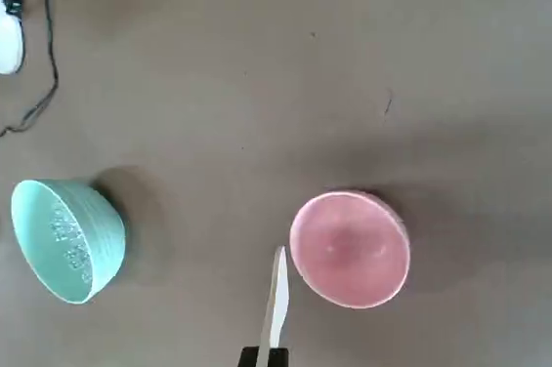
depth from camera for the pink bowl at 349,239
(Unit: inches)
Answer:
15.9 inches or so.
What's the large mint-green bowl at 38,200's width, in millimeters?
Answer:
Looks like 196 millimeters.
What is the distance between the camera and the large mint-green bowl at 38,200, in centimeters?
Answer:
Roughly 60.1 centimeters from the viewpoint.
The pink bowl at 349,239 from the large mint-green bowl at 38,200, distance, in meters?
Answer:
Estimated: 0.508 meters.
